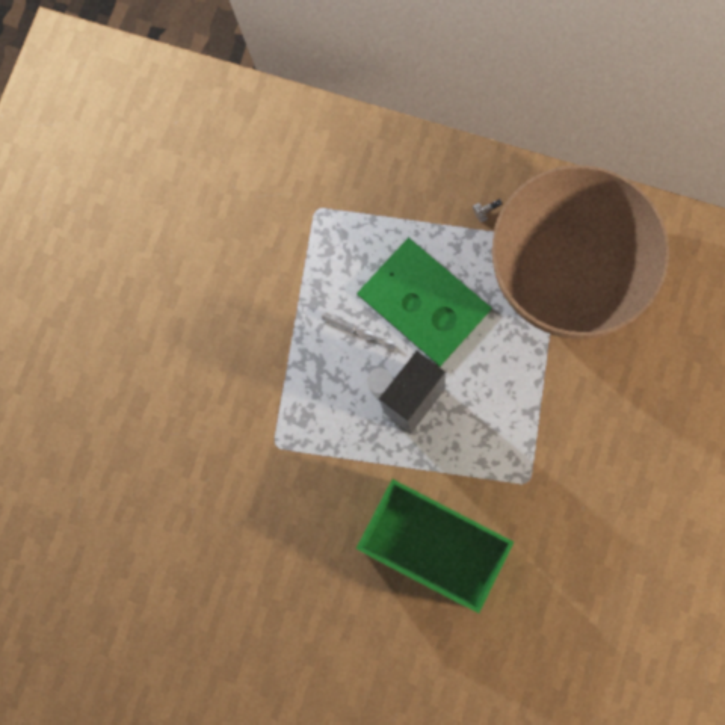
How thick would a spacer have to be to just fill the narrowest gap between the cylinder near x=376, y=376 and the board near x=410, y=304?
about 4.1 cm
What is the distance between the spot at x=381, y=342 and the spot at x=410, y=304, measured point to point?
about 4.9 cm
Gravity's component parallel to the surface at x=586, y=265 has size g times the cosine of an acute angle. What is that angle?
about 90°
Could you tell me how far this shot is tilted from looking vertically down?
about 11°
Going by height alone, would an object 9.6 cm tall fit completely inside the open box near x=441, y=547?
no
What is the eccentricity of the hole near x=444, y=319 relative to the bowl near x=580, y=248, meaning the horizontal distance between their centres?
about 13.6 cm
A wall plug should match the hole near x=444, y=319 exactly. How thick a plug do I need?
about 2.5 cm
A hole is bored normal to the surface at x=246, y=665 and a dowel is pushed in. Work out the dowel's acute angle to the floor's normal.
about 0°
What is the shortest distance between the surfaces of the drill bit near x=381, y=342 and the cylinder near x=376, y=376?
about 2.6 cm
